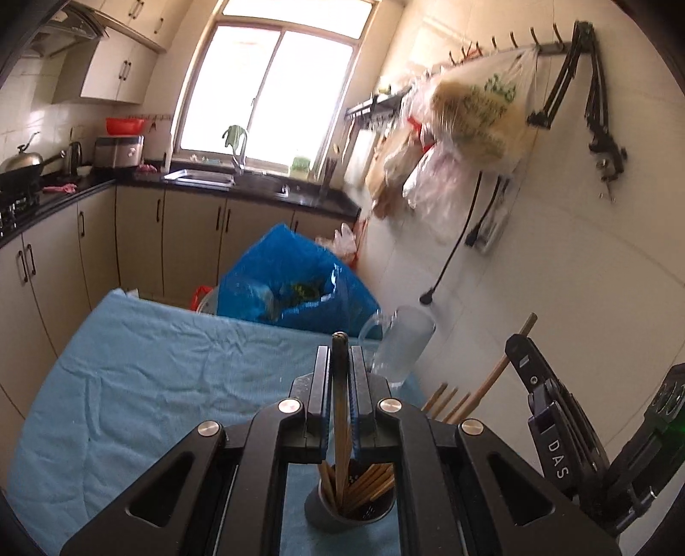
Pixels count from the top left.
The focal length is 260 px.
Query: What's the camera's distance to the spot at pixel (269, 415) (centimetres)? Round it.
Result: Around 7 cm
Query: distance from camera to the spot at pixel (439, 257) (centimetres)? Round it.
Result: Around 70 cm
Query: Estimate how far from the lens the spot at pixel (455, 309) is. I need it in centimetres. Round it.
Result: Around 61 cm
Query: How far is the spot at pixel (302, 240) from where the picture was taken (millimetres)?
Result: Around 754 mm
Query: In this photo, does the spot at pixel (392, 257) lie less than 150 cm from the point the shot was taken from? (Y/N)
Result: Y
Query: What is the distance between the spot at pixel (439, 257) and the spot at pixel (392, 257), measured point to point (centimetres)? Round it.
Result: Around 28 cm
